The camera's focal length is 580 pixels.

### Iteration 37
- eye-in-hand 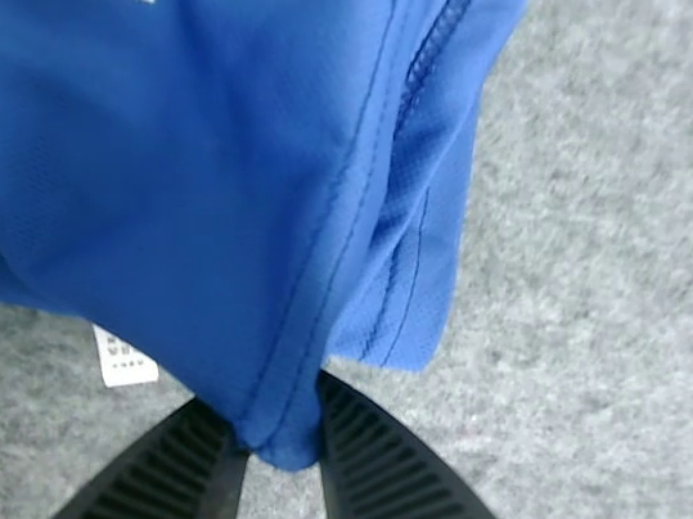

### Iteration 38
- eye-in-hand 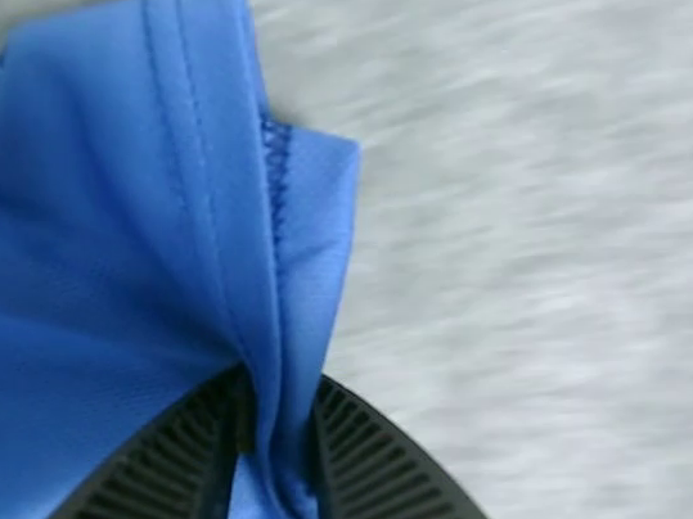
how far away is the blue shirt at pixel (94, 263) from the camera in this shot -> 4.4 inches
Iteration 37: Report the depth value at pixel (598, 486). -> 6.4 inches
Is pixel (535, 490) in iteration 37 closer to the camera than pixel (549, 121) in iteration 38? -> no
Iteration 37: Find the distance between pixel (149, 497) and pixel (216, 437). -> 0.7 inches
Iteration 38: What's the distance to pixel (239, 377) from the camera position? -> 4.6 inches
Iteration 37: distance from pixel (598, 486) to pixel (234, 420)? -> 4.4 inches
